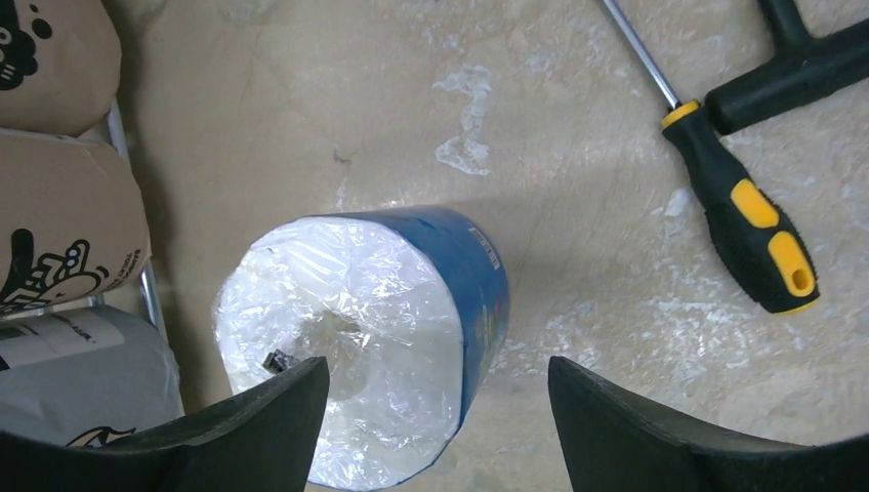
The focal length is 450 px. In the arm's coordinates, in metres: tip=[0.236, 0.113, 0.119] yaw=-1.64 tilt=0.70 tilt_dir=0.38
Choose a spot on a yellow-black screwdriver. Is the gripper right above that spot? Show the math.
Yellow-black screwdriver: pixel (761, 250)
Spot straight below the gripper: (441, 355)
Error right in the image ≈ 0.114 m
Error up in the image ≈ 0.032 m
Image right, in the arm's axes = (cos(yaw), sin(yaw)) = (cos(-1.64), sin(-1.64)) = (-0.069, -0.998)
Image up, in the arm's axes = (-sin(yaw), cos(yaw)) = (0.998, -0.069)
Move = error right × image right + error up × image up = 0.114 × (-0.069, -0.998) + 0.032 × (0.998, -0.069) = (0.024, -0.116) m
New position = tip + move = (0.236, 0.113) + (0.024, -0.116) = (0.260, -0.003) m
Length of the move = √(0.024² + (-0.116)²) = 0.118 m
Lined up (within 0.02 m)? 0.118 ≥ 0.02, so no
